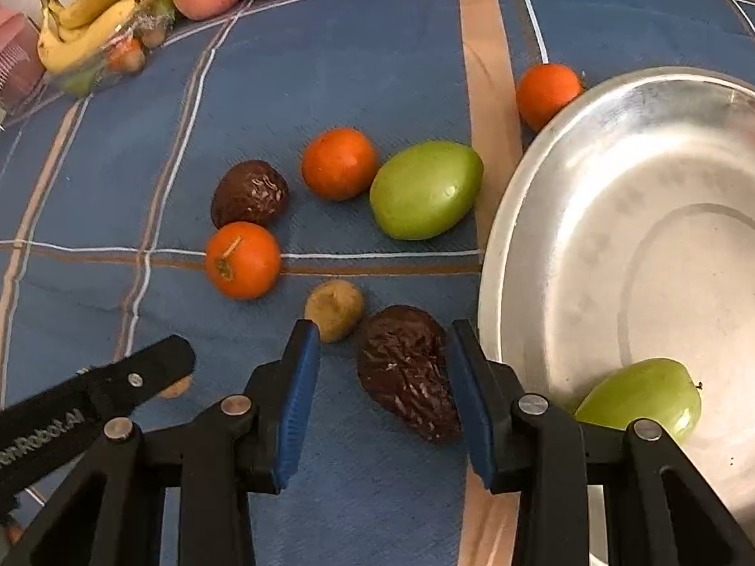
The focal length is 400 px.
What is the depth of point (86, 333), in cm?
20.8
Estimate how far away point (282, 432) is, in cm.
7.1
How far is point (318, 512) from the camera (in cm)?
13.7
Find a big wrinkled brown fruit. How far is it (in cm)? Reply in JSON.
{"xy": [400, 361], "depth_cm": 11.7}
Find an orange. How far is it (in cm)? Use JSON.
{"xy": [339, 160], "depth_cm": 17.5}
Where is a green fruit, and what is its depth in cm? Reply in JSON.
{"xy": [425, 189], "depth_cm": 15.4}
